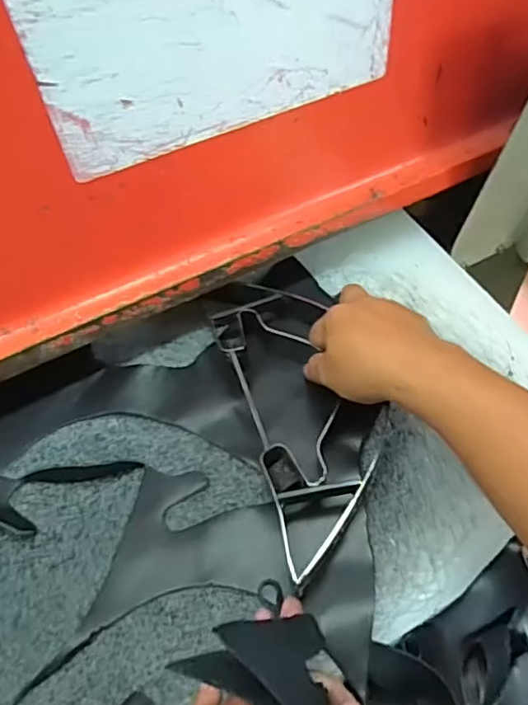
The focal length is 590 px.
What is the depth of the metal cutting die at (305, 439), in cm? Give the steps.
Opposite edges: (237, 283), (325, 560)
True span ≈ 22.1 cm
Apparent span = √((325 - 237)² + (560 - 283)²) = 291 px
Depth = focal length × true span / apparent span = 590 × 22.1 / 291 = 44.8 cm
